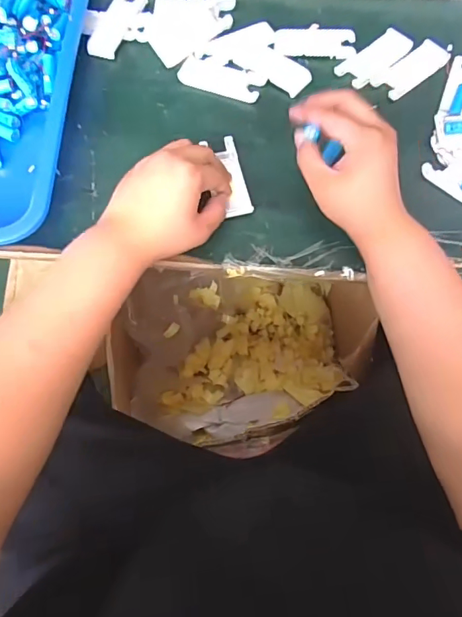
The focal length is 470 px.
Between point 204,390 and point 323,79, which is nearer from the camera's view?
point 323,79

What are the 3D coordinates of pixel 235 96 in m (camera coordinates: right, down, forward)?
(0.005, -0.255, 0.561)

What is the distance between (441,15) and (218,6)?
28.8 cm

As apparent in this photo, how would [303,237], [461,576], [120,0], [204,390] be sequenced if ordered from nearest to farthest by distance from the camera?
[461,576] < [303,237] < [120,0] < [204,390]

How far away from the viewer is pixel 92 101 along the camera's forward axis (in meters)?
0.572

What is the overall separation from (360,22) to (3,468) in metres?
0.642

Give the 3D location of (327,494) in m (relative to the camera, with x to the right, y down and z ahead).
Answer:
(0.093, 0.179, 0.451)

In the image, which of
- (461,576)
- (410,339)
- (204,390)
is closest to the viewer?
(461,576)

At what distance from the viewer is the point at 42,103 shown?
524mm

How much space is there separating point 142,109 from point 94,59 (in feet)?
0.344

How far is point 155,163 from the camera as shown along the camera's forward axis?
0.423 metres

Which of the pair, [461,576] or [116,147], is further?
[116,147]

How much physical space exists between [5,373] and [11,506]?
0.095m

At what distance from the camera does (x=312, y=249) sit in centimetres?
48.4

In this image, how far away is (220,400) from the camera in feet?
2.789

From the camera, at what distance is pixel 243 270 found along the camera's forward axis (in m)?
0.479

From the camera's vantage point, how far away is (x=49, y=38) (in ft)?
1.805

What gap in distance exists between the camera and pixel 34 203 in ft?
1.566

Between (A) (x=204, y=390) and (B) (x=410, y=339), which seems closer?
(B) (x=410, y=339)

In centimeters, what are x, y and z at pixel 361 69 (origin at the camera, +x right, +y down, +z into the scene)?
(16.1, -29.4, 57.1)

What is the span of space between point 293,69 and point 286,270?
0.274m

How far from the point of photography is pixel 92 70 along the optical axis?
0.589 m

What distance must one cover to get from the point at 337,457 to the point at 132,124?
484 mm
